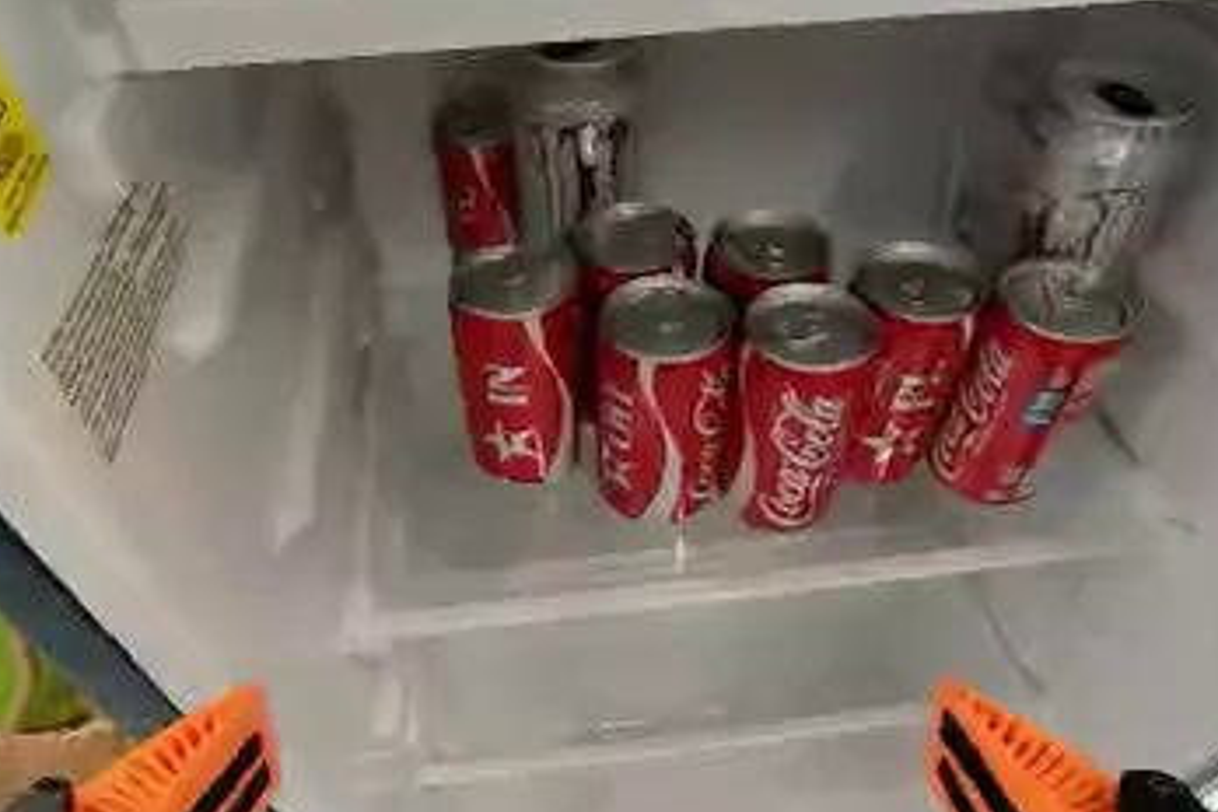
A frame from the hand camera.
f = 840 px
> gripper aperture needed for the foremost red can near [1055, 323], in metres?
0.045 metres
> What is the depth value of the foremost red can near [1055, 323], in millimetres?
334 millimetres
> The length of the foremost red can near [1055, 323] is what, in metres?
0.109 metres
